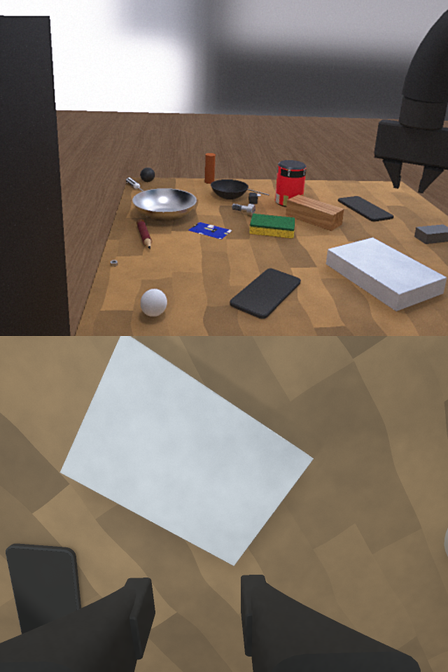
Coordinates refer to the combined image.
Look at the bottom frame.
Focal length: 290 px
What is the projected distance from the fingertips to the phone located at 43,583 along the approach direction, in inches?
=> 7.3 inches.
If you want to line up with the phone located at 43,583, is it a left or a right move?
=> The phone located at 43,583? left.
